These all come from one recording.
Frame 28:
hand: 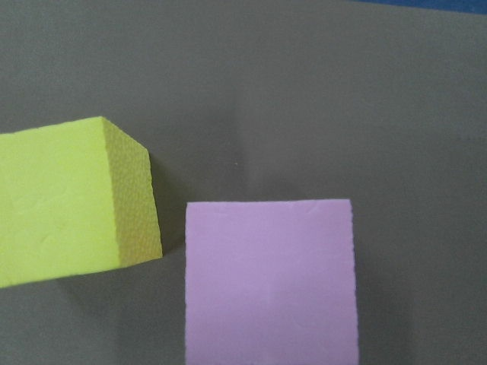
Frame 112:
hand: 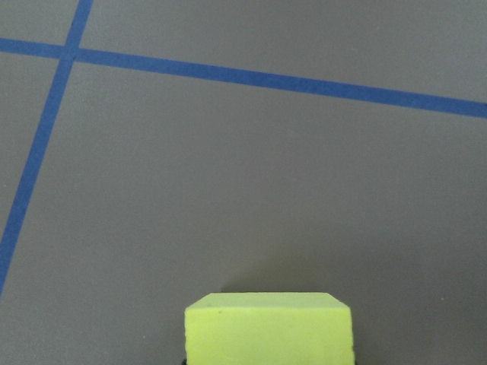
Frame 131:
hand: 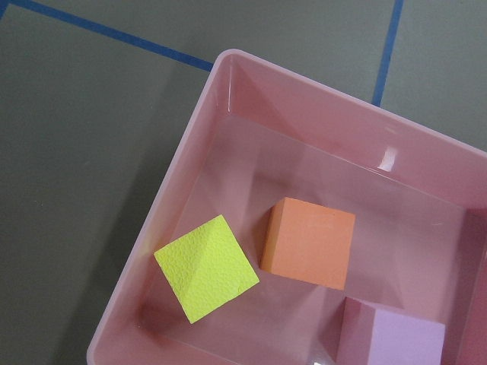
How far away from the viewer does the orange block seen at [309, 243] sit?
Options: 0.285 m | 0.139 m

0.285 m

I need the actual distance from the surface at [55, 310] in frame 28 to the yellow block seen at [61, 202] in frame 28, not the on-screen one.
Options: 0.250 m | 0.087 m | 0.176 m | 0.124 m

0.087 m

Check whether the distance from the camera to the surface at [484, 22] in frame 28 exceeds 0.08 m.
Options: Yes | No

Yes

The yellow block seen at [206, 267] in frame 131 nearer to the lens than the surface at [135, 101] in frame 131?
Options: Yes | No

Yes

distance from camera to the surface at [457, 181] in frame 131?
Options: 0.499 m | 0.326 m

0.326 m

